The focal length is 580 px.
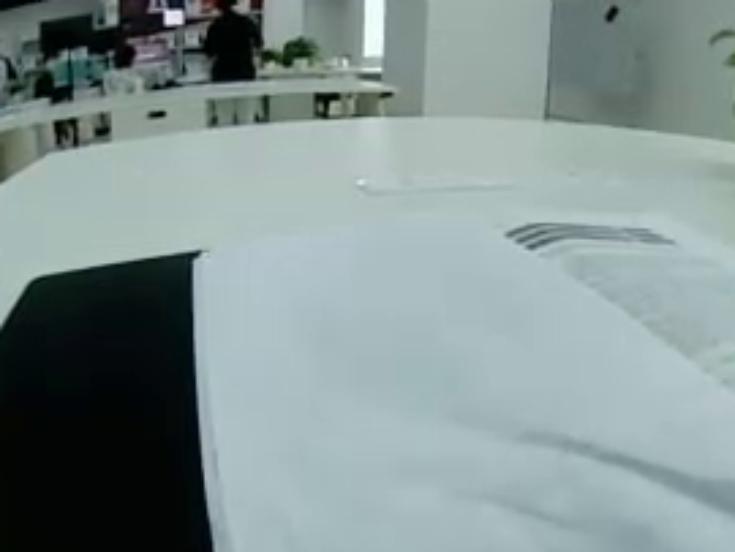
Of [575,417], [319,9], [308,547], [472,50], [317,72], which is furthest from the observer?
[319,9]

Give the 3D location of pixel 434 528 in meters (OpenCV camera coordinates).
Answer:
(0.017, 0.065, 0.137)

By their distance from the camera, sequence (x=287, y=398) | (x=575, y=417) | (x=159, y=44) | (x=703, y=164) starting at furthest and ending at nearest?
(x=159, y=44) > (x=703, y=164) > (x=287, y=398) > (x=575, y=417)

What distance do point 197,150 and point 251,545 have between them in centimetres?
70.9

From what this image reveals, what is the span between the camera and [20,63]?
4.80m

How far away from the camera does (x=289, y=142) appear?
79.5 cm

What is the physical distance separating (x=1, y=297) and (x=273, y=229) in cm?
18.9

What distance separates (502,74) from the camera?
2.83 m

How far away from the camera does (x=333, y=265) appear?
0.32 meters

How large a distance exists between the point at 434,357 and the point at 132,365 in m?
0.12

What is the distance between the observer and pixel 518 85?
2886 millimetres

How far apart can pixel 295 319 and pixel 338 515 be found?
0.12 meters

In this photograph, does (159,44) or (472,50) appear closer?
(472,50)

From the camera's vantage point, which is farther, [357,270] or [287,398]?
[357,270]

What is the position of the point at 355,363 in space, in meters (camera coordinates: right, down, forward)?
(-0.005, 0.033, 0.218)

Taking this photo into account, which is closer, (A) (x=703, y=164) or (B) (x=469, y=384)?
(B) (x=469, y=384)

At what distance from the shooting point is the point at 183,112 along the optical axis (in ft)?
7.14

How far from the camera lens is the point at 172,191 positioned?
52.5 centimetres

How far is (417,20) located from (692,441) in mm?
2880

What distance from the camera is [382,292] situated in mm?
277

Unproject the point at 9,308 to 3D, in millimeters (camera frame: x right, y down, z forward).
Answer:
(-208, 12, 287)

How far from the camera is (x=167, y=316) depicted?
0.27 meters

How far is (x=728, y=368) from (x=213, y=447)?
0.648ft
